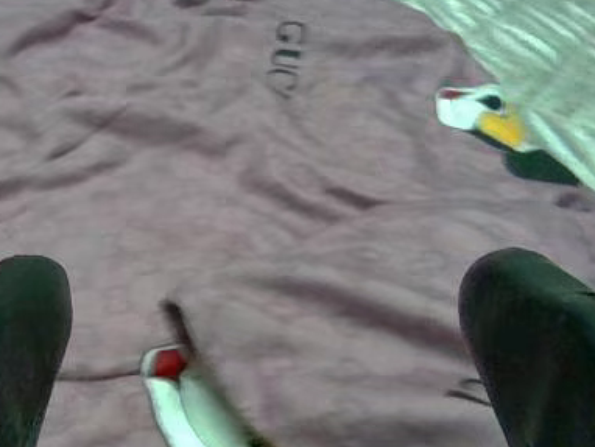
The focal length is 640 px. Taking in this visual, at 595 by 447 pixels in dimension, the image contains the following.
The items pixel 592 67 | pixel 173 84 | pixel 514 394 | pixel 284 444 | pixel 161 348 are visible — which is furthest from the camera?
pixel 592 67

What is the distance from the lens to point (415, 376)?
22.1 cm

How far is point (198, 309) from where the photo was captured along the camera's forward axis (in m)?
0.232

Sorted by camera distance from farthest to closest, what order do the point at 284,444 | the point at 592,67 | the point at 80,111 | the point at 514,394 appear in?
the point at 592,67
the point at 80,111
the point at 284,444
the point at 514,394

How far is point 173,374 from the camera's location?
246 mm

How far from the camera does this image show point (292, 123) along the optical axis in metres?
0.427

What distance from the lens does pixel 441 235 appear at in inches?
10.84

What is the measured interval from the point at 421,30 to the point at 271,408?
1.401 feet

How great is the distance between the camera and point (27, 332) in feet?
0.264

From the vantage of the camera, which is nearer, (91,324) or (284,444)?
(284,444)

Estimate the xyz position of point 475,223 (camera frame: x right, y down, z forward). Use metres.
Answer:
(0.076, 0.000, 0.284)

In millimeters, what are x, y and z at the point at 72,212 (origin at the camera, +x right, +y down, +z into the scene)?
(-114, -6, 310)

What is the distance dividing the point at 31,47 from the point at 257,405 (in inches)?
13.59

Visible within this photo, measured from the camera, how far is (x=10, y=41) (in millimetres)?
437

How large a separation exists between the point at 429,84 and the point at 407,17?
4.54 inches

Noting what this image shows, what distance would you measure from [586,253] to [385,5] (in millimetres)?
361

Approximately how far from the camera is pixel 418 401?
0.695ft

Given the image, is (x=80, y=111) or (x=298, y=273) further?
(x=80, y=111)

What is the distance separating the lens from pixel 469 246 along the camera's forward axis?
27.0cm

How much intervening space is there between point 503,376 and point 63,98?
331mm

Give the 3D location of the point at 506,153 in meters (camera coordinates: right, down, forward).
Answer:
(0.141, -0.047, 0.451)

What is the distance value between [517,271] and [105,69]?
1.319 feet

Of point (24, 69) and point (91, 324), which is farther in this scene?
point (24, 69)
